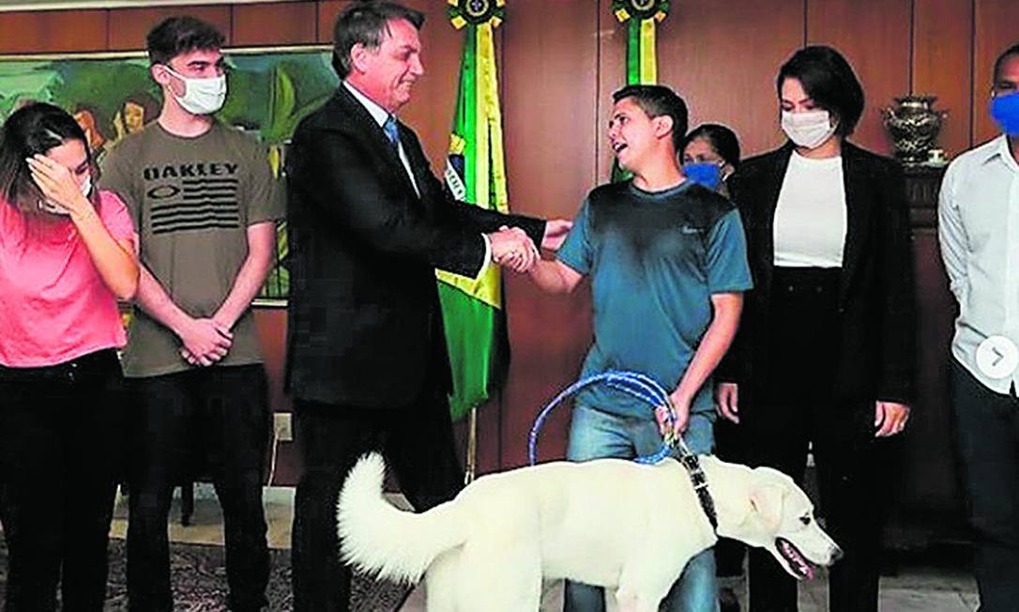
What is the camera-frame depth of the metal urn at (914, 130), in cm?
360.0
